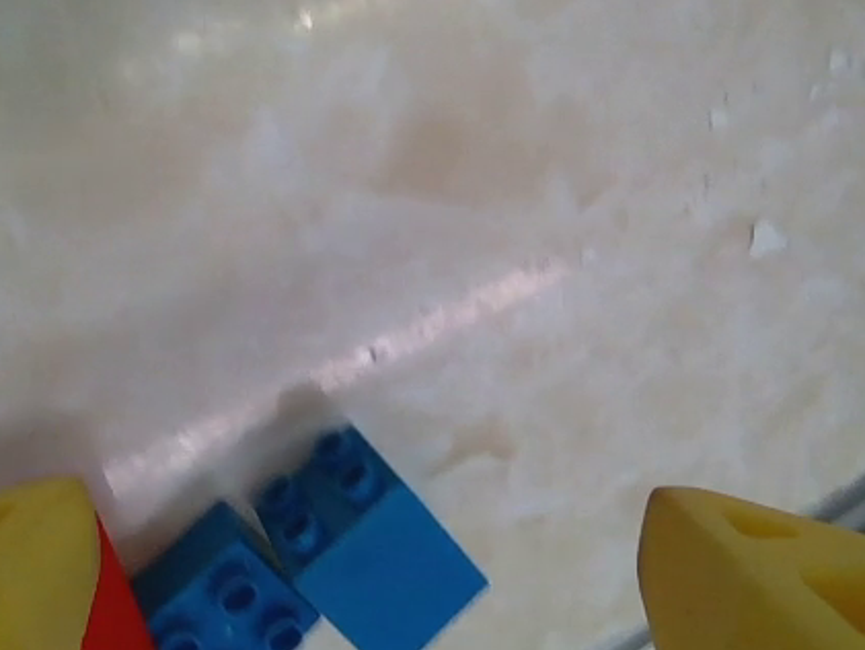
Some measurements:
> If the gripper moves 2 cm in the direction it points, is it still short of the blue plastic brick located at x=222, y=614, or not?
yes
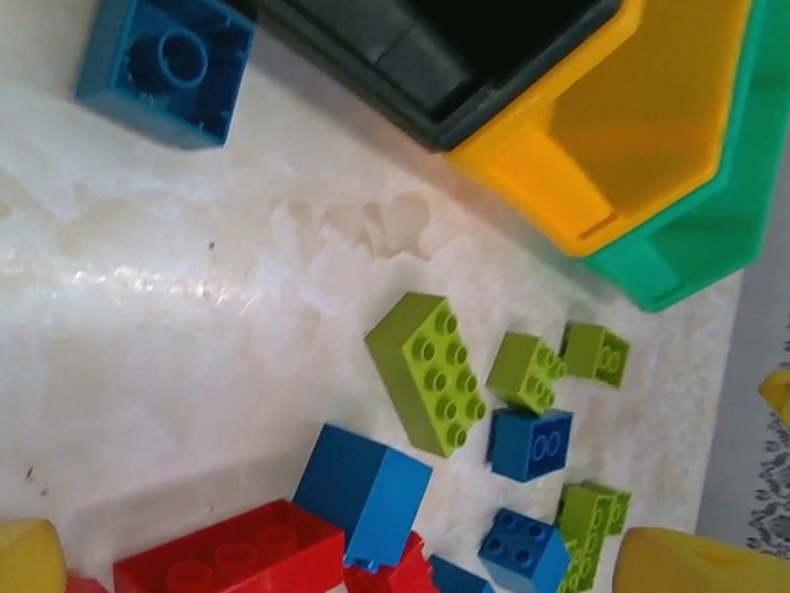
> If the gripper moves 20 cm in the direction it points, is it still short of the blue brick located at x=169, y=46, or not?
no
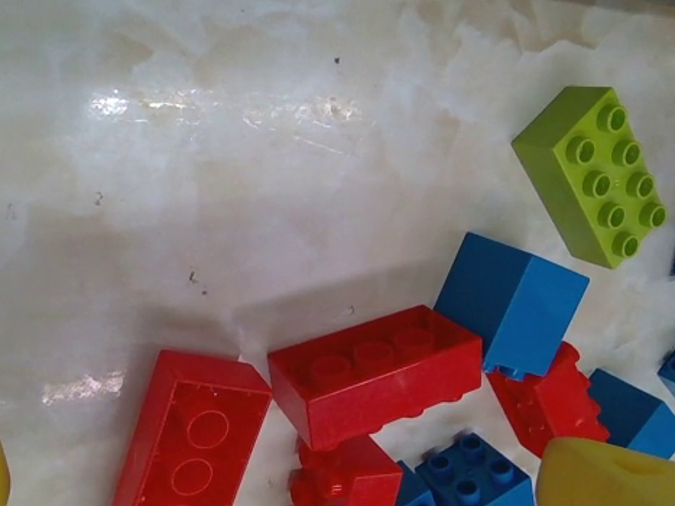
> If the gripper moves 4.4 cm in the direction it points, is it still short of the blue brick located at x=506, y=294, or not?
yes
